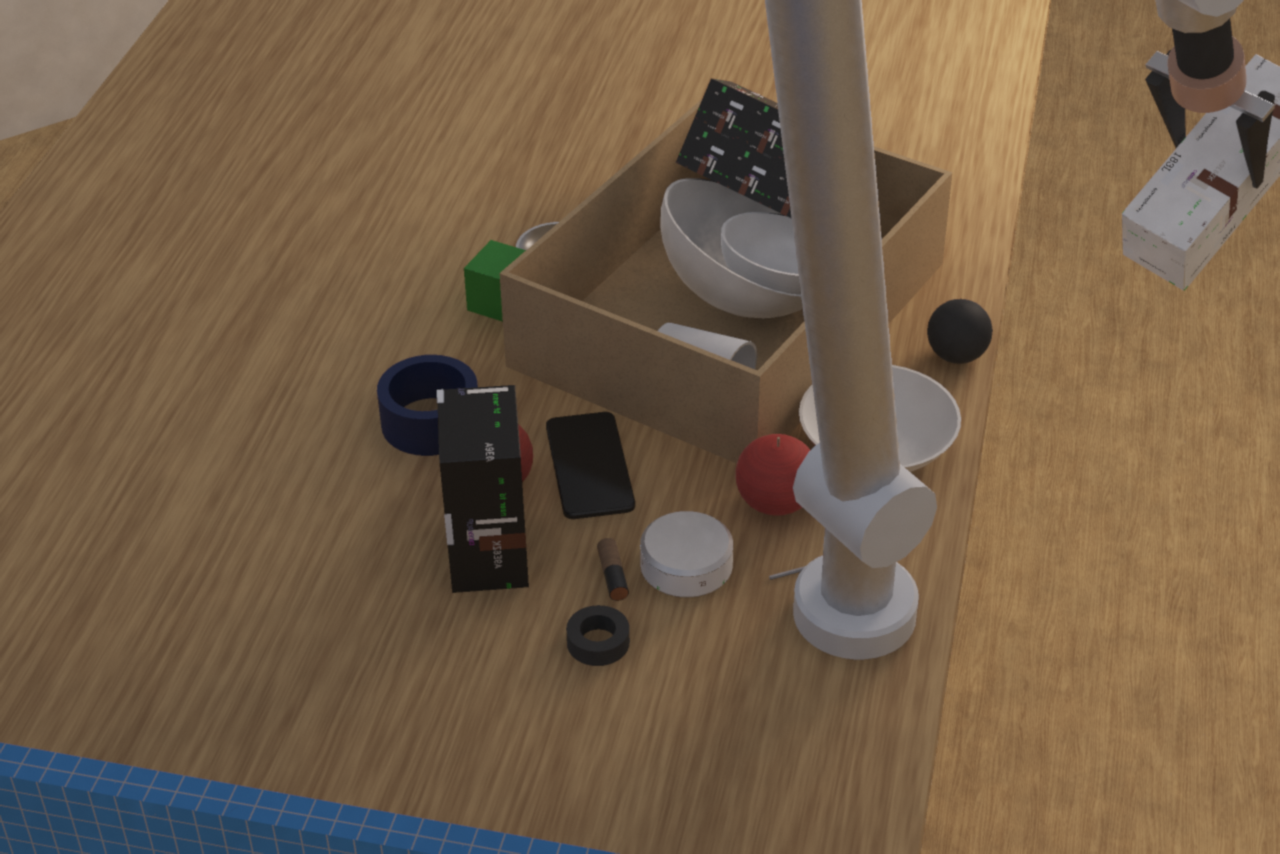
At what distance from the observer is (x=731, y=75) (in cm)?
255.0

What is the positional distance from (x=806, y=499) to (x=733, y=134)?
54.1 centimetres

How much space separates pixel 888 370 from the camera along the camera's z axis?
1625mm

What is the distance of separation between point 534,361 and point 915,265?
42.1 centimetres

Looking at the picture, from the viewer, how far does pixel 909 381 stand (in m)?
2.050

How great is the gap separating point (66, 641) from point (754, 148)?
2.788 ft

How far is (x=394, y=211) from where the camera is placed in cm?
233.6

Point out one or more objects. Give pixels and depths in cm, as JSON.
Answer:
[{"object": "box", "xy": [1201, 190], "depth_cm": 175.9}]

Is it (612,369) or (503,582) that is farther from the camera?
(612,369)

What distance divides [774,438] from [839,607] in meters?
0.199

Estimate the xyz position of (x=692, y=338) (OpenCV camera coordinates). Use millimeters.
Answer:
(52, -88, 2039)

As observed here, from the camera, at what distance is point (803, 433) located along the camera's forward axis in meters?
2.042

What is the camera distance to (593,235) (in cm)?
217.1

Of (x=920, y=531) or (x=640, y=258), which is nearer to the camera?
(x=920, y=531)

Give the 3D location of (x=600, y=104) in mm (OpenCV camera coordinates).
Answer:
(-48, -392, 2502)

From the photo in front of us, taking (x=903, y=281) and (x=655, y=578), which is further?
(x=903, y=281)

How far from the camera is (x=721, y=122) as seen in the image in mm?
2153

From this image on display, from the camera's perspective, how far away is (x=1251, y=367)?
11.504 feet
